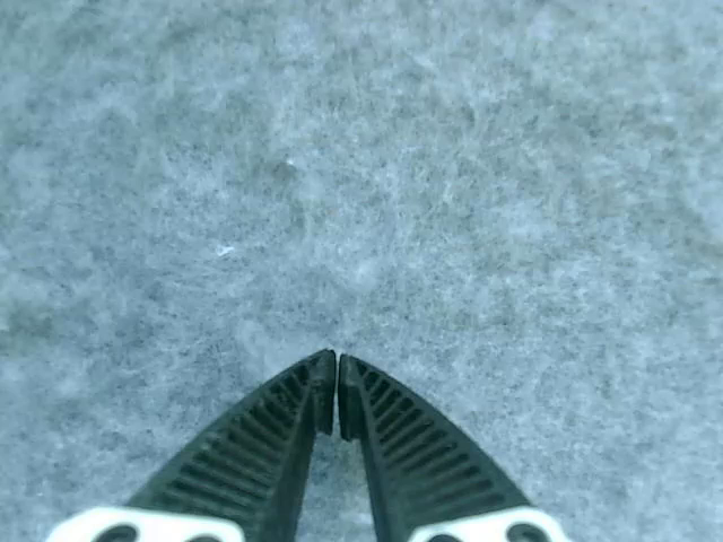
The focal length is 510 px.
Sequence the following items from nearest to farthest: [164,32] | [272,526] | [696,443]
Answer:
[272,526] → [696,443] → [164,32]

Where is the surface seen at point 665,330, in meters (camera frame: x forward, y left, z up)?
(0.129, -0.074, -0.015)

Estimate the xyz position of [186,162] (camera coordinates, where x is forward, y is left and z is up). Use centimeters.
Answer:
(14.2, 5.2, 3.0)

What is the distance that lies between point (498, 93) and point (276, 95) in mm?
62

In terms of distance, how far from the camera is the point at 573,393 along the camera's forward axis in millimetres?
128

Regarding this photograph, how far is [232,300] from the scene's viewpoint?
13.6cm

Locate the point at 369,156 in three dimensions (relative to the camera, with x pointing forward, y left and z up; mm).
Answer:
(140, 1, 32)

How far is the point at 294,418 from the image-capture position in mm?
101

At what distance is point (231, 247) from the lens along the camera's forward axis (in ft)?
0.452

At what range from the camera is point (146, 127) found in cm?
14.4

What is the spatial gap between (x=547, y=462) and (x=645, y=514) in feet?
0.085

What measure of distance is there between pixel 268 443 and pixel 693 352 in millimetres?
106

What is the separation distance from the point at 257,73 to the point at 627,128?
10.3 cm

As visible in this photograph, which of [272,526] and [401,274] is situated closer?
[272,526]

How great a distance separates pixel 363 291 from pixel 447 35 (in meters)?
0.076

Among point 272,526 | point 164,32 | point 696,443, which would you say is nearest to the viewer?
point 272,526

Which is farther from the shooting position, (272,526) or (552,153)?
(552,153)

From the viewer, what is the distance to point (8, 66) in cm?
14.9

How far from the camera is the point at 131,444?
13.1cm

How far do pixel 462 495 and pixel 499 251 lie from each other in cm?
6.9

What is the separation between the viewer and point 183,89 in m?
0.145

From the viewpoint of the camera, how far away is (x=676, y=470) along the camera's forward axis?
0.124m
